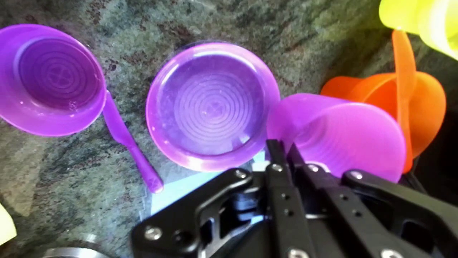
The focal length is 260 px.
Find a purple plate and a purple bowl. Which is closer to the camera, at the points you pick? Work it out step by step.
Purple plate: at (211, 107), depth ≈ 37.2 cm
Purple bowl: at (57, 75), depth ≈ 31.5 cm
Comparison: 31.5 < 37.2
Closer to the camera: purple bowl
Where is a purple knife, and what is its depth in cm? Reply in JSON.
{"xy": [130, 147], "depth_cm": 37.0}
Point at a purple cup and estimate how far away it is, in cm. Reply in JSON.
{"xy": [350, 132], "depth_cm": 20.0}
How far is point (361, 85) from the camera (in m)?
0.298
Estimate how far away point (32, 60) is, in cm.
30.5
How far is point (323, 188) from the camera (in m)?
0.103
